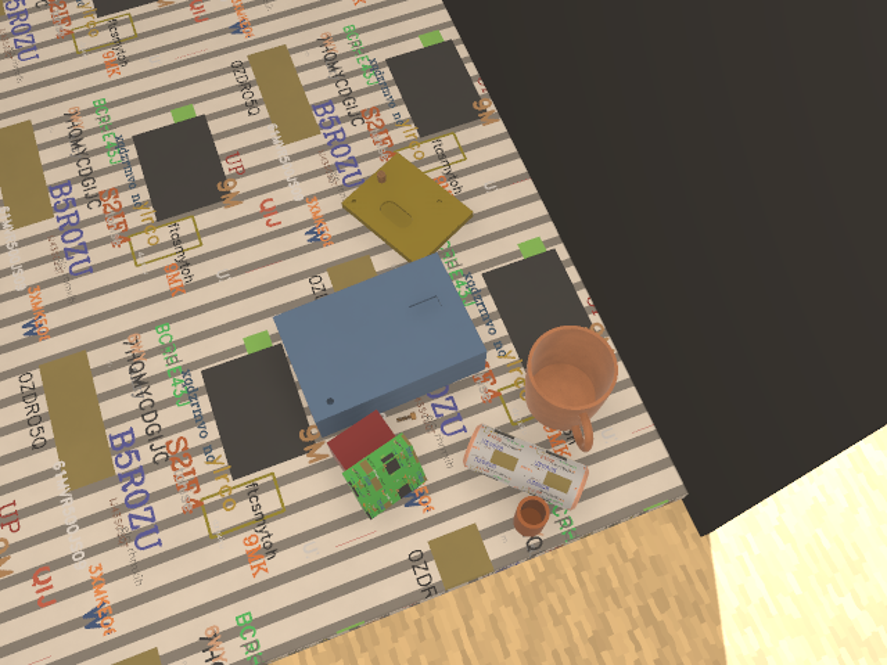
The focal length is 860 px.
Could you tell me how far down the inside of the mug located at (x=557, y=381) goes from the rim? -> 9.4 cm.
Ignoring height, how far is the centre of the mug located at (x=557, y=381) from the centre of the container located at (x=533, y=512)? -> 15.6 cm.
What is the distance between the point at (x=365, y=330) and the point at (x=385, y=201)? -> 20.9 cm.
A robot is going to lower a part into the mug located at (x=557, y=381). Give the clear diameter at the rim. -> 9.0 cm.
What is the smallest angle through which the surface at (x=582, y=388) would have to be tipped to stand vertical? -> 90°.
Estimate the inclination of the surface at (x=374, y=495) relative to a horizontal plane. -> 69°.
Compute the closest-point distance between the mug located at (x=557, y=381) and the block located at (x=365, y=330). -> 4.9 cm.
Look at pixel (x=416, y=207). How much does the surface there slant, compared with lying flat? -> 1°.
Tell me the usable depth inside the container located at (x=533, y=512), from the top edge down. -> 4.4 cm.
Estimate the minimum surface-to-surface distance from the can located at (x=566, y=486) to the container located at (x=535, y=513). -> 0.6 cm.
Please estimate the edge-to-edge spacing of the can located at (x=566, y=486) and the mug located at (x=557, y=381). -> 1.3 cm.
